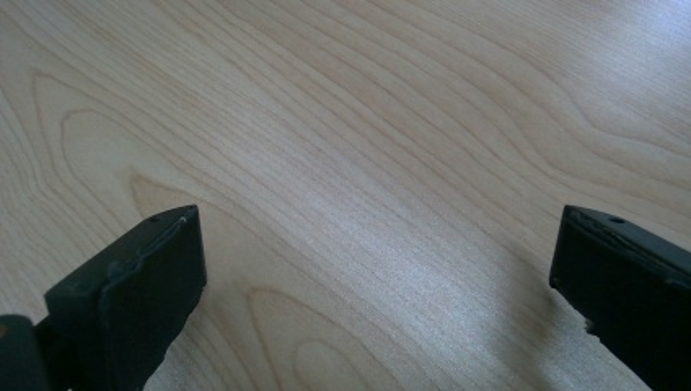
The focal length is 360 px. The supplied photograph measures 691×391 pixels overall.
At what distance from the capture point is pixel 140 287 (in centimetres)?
6.1

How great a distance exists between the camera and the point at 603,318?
0.07m

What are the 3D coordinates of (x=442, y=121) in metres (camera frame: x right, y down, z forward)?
(0.035, -0.026, 0.127)

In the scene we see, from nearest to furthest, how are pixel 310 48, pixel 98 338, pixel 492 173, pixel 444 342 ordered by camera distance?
pixel 98 338, pixel 444 342, pixel 492 173, pixel 310 48

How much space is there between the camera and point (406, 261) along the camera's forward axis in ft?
0.34

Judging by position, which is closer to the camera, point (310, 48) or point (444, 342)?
point (444, 342)

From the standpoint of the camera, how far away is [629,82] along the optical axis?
0.439ft

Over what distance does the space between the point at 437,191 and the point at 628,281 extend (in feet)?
0.19

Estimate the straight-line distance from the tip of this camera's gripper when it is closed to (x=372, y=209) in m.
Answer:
0.002

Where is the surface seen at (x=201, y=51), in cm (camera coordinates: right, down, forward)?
(-5.9, -5.9, 14.4)

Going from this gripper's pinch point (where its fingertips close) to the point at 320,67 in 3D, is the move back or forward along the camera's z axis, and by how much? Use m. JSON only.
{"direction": "forward", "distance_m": 0.027}

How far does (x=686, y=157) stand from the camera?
119mm

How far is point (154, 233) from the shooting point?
69 mm

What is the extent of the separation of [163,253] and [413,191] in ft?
0.24

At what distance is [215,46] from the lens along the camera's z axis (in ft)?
0.48

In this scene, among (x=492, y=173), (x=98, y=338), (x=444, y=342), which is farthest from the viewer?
(x=492, y=173)

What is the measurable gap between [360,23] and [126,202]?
11.4cm

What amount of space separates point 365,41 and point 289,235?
8.8 centimetres

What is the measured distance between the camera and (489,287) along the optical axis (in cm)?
10.1

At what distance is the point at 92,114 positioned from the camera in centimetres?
13.0

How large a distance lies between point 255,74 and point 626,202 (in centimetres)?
13.7

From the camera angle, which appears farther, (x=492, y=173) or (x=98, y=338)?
(x=492, y=173)

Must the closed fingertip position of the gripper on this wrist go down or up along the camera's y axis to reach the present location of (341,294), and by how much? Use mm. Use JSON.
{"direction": "down", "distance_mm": 22}

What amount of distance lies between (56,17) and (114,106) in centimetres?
6.5

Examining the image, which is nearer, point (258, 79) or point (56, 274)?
point (56, 274)

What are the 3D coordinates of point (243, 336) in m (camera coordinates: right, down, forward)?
(-0.027, 0.038, 0.096)

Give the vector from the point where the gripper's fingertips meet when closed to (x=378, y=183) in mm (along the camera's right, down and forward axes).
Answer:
(2, -10, 4)
